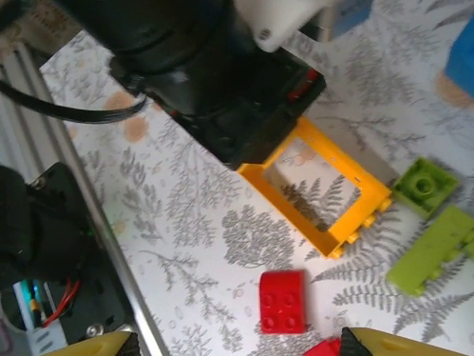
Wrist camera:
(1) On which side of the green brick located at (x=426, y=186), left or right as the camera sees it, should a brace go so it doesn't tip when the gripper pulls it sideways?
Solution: Left
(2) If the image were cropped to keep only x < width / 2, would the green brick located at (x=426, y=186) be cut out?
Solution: Yes
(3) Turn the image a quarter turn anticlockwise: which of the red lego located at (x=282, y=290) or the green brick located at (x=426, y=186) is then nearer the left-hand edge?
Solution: The green brick
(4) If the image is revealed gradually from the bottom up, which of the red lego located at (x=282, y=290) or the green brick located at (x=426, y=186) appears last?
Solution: The green brick
